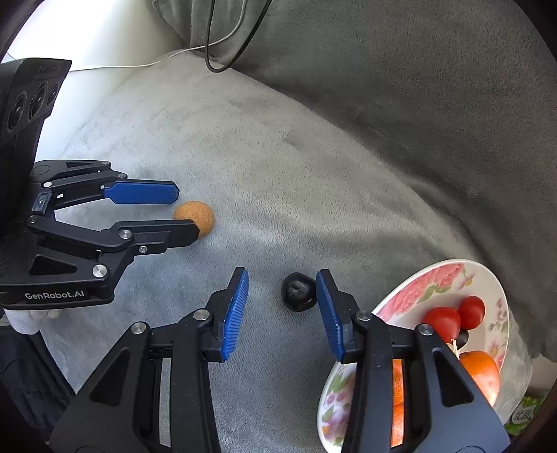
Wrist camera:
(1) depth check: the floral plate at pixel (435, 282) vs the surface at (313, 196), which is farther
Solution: The surface at (313, 196).
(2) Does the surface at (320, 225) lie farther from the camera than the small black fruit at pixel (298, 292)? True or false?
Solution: True.
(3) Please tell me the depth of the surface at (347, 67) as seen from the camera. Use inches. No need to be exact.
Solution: ~5 inches.
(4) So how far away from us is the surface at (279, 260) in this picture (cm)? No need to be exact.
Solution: ~14 centimetres.
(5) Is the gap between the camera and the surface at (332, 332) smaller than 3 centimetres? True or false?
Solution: False.
